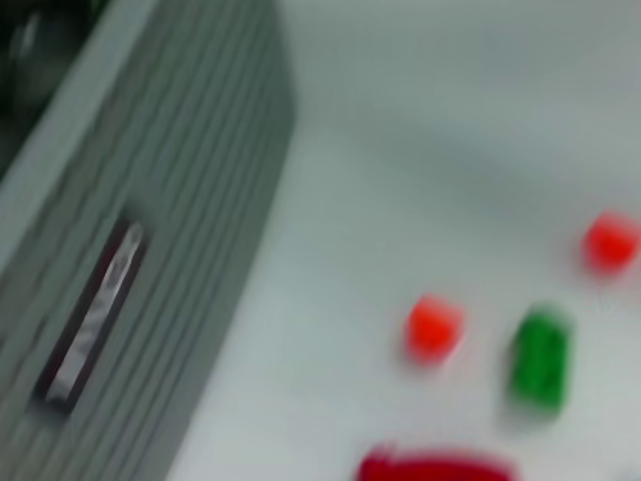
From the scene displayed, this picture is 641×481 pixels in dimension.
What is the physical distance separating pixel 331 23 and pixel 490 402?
185 millimetres

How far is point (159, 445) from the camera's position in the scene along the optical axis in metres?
0.287

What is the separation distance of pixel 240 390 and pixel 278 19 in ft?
0.420

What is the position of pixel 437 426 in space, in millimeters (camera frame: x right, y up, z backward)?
(38, -60, -309)

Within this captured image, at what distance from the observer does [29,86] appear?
39.2 centimetres

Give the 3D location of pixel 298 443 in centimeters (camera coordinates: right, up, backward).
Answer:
(-0.7, -6.7, -31.2)

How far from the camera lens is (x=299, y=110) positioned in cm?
38.4

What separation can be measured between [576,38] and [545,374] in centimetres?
15.2

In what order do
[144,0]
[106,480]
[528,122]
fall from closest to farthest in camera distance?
[144,0] → [106,480] → [528,122]

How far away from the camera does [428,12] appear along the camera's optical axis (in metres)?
0.404

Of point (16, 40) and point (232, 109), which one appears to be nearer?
point (232, 109)

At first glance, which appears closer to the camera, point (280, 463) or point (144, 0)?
point (144, 0)

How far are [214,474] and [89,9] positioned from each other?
0.214m

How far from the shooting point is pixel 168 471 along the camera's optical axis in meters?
0.301

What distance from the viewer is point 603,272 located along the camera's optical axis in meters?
0.328

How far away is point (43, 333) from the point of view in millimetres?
209

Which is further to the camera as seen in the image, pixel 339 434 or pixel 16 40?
pixel 16 40

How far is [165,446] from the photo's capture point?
29.3 cm

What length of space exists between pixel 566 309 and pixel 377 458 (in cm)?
8.3

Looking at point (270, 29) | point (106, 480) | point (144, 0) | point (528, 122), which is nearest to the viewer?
point (144, 0)

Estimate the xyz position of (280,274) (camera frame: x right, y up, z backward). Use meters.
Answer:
(-0.015, -0.013, -0.346)

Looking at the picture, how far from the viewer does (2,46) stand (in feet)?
1.316

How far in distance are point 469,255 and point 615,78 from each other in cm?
9.9
